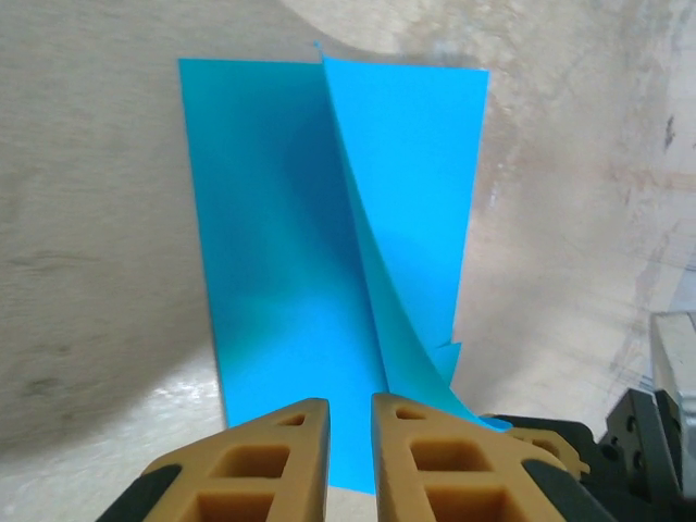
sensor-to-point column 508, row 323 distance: 21 centimetres
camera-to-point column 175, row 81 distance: 8 centimetres
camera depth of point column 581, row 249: 26 centimetres
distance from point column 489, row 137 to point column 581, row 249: 14 centimetres
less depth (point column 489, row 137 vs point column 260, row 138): point column 260, row 138
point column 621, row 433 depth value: 17 centimetres
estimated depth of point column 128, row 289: 8 centimetres
